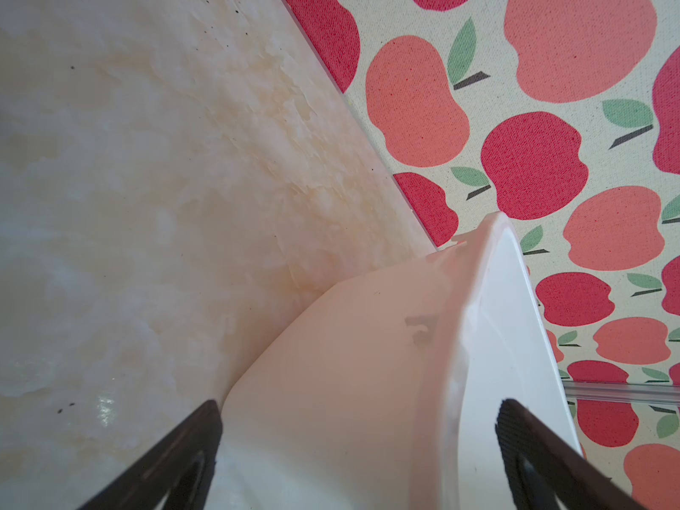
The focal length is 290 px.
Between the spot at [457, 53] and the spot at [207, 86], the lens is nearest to the spot at [207, 86].
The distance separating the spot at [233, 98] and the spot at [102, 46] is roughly 9.1 centimetres.
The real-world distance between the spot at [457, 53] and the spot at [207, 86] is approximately 30.4 centimetres.
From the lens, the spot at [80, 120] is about 18.5 centimetres away.
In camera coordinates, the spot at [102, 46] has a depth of 20.1 centimetres.
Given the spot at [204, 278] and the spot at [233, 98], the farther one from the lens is the spot at [233, 98].
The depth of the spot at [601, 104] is 33.8 centimetres.
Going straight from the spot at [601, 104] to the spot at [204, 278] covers 49.3 centimetres.
